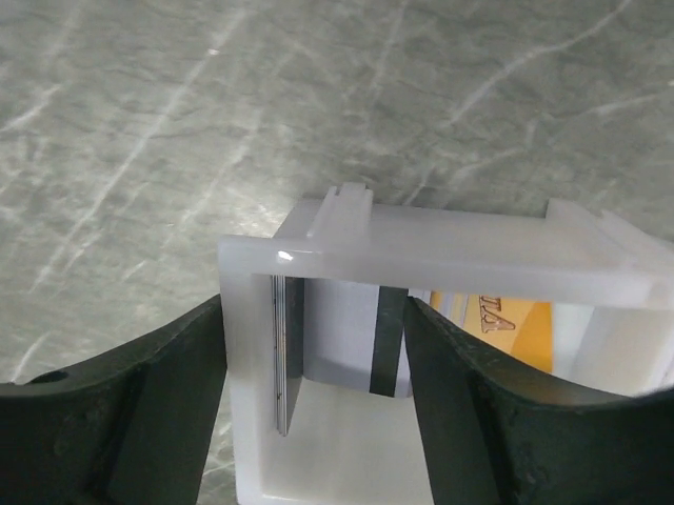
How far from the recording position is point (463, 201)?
0.611ft

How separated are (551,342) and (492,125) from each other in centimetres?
10.2

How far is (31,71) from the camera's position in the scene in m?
0.18

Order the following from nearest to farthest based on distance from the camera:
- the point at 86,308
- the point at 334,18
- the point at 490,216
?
the point at 334,18 < the point at 490,216 < the point at 86,308

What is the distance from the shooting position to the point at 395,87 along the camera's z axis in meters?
0.17

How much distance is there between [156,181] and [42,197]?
0.213 ft

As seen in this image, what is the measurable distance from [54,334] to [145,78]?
0.552 feet

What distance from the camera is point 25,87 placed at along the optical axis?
18.8cm

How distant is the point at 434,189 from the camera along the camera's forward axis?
186mm

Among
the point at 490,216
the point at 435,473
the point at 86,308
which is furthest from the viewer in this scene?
the point at 86,308

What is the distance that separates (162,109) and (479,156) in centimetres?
14.2

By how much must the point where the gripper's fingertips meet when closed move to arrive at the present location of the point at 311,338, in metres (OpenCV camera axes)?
(-0.013, 0.022, 0.054)

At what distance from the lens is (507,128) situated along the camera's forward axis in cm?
17.2

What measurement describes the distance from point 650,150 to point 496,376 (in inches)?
5.93

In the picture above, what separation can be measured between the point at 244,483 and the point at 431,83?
0.18 m

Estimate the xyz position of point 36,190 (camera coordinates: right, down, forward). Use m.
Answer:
(-0.153, -0.033, 0.209)

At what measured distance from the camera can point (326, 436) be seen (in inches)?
7.37

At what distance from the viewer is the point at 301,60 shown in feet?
0.56

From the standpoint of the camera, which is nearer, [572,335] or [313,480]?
[313,480]

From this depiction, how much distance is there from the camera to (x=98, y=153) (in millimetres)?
197

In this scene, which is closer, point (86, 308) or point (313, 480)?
point (313, 480)

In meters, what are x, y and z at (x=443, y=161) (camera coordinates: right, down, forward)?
(0.047, -0.041, 0.180)

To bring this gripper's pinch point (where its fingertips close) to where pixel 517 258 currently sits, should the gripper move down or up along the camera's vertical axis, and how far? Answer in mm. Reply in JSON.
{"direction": "up", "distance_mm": 18}

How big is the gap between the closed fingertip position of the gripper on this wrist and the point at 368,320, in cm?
5.0

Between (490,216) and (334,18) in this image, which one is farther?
(490,216)

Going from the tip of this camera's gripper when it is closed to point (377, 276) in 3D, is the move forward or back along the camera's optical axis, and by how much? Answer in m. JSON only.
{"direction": "back", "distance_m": 0.032}

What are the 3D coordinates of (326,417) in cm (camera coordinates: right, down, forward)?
(-0.4, 7.7, 19.6)
